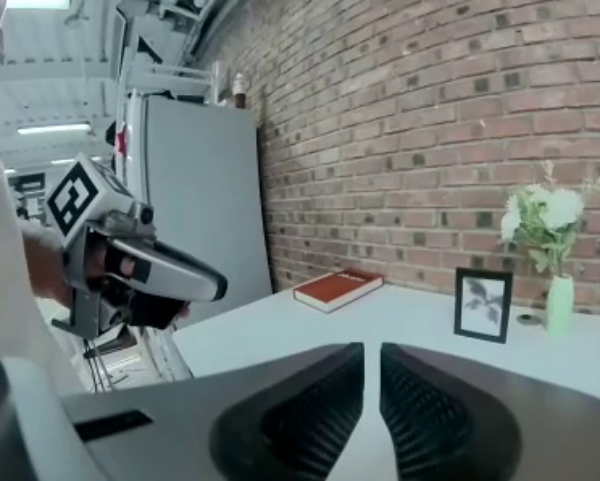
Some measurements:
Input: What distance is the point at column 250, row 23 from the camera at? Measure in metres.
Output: 1.250 metres
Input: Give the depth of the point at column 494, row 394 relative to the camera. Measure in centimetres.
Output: 5.2 centimetres
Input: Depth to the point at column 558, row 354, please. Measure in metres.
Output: 0.260 metres
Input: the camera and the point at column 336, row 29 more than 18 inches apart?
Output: yes
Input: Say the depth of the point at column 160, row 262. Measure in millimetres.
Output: 210 millimetres
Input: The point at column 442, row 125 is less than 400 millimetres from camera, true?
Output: no
